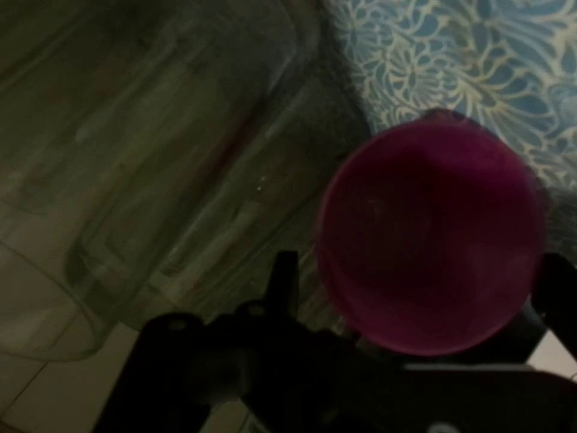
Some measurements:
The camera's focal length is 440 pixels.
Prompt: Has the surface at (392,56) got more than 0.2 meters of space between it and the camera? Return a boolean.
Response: false

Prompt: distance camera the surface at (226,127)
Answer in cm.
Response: Somewhere near 16.4 centimeters.

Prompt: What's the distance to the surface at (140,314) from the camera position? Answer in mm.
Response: Roughly 198 millimeters from the viewpoint.

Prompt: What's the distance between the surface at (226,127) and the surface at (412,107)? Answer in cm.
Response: Close to 6.9 centimeters.

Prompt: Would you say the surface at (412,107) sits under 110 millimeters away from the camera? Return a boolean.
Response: false

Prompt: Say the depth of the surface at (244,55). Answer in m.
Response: It's 0.160 meters away.

